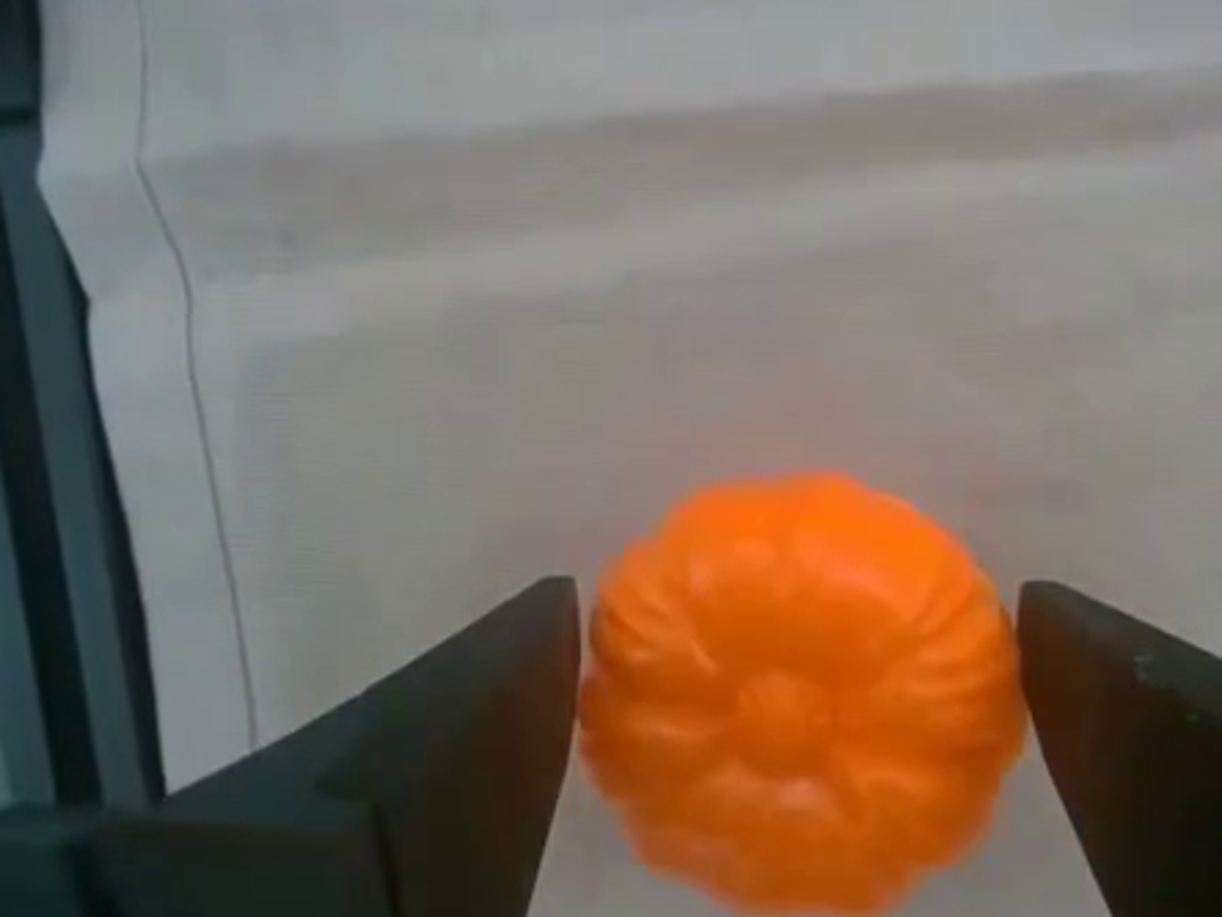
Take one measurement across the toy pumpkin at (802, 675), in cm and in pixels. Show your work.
Actual size ≈ 4.9 cm
Opposite edges: (802, 475), (802, 915)
Size in the image = 915 - 475 = 440 px
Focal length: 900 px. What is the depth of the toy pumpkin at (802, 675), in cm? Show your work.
Distance = focal length · actual size / size in the image = 900 · 4.9 / 440 = 10.0 cm
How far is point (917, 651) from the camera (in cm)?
9.5
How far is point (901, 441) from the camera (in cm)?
13.0
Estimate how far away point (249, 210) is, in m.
0.129
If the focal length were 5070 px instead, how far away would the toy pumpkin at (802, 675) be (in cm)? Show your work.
Distance = focal length · actual size / size in the image = 5070 · 4.9 / 440 = 56.5 cm
